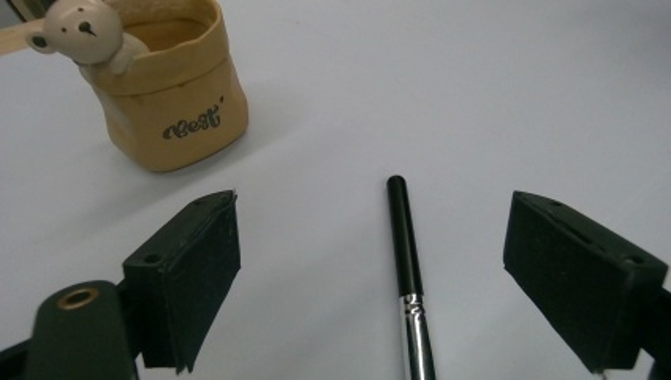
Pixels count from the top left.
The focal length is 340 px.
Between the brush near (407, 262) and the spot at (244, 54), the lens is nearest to the brush near (407, 262).
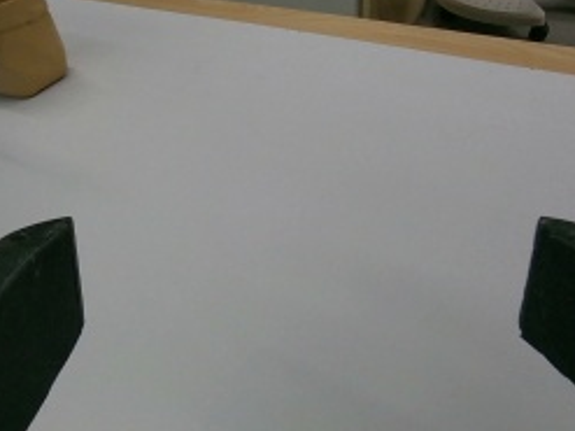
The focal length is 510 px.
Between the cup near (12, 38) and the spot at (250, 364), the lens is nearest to the spot at (250, 364).
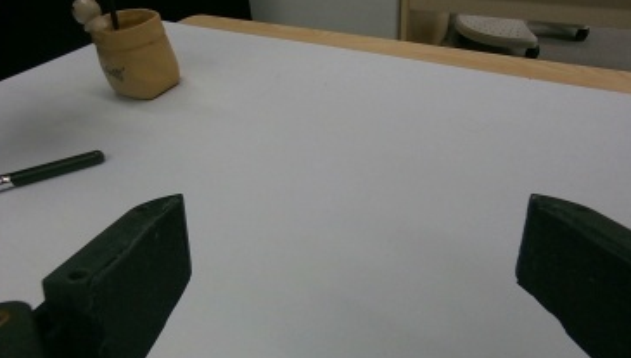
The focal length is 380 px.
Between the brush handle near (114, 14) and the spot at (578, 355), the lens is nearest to the spot at (578, 355).
